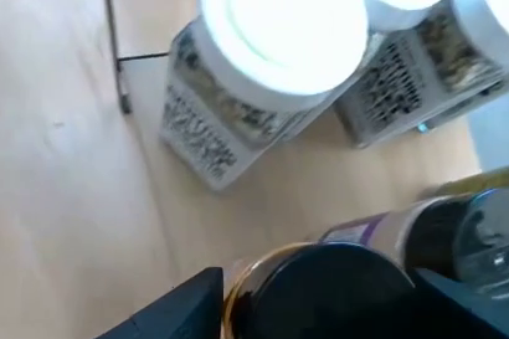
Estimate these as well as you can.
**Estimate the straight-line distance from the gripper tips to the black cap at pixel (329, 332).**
That's about 2.5 cm.

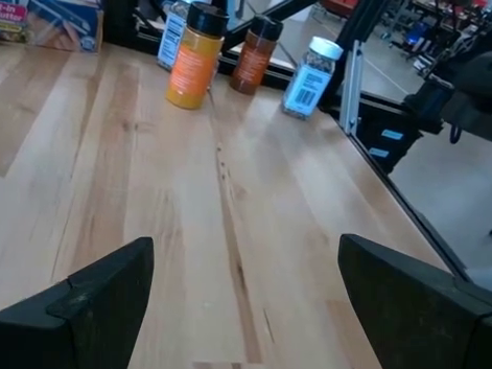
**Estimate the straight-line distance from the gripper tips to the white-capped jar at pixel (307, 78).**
That's about 41.6 cm.

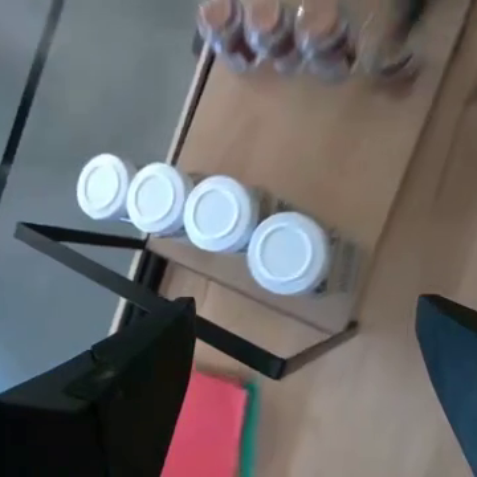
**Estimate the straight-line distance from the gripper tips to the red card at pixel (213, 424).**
That's about 31.1 cm.

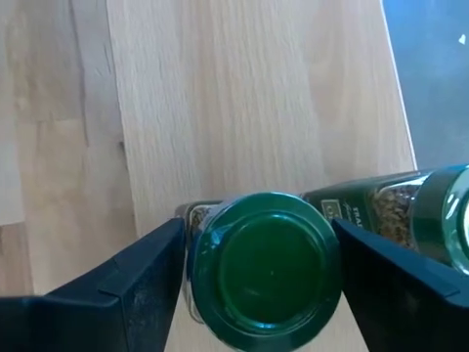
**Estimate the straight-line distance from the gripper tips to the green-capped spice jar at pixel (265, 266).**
That's about 2.3 cm.

